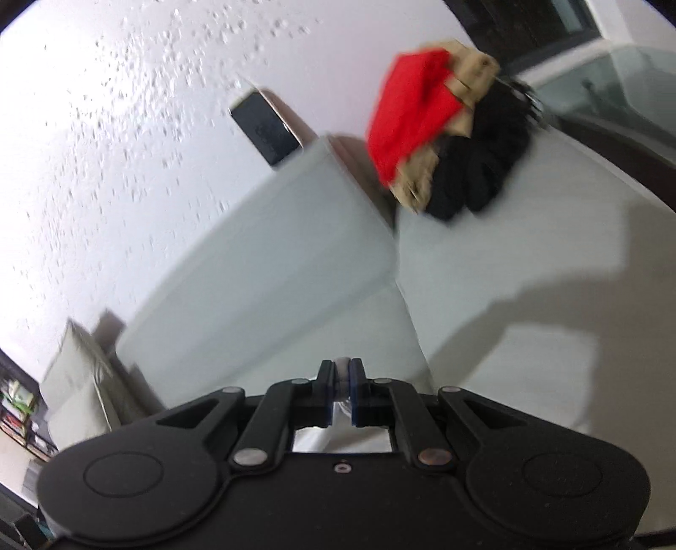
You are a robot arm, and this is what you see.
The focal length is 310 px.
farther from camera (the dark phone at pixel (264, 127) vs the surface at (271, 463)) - The dark phone at pixel (264, 127)
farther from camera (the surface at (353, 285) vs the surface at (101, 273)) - The surface at (101, 273)
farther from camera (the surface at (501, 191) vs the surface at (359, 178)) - The surface at (359, 178)
